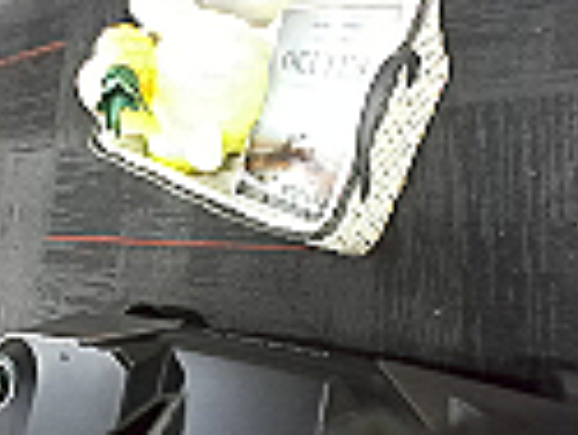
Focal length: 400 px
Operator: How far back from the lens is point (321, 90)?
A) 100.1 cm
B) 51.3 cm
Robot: B)
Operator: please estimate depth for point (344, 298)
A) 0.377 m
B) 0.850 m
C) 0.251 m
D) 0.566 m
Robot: D)
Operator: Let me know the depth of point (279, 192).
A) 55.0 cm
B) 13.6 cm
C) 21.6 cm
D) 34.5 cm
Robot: A)
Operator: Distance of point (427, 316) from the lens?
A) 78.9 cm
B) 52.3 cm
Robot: B)
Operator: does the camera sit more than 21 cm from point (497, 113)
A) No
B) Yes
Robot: B)
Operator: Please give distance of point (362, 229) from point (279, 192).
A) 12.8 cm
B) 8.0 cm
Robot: A)
